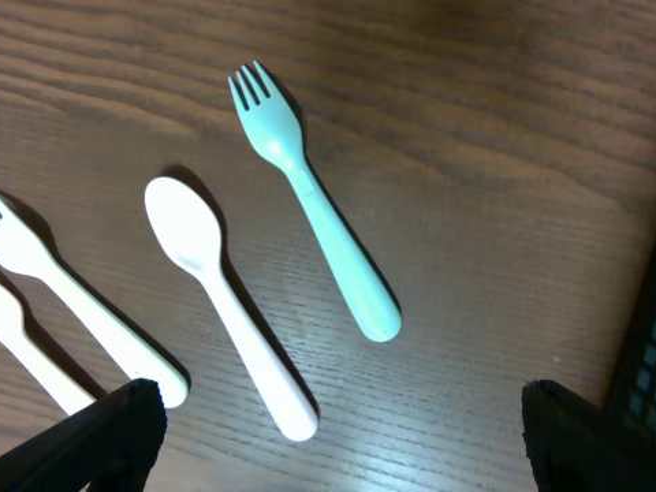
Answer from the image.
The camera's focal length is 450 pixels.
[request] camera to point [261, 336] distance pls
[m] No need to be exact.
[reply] about 0.24 meters
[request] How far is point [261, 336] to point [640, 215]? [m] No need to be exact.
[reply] about 0.21 meters
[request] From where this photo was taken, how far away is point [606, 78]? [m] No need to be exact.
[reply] about 0.22 meters
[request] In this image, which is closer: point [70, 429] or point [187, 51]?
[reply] point [70, 429]
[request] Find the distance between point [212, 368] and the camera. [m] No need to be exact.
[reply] about 0.25 meters
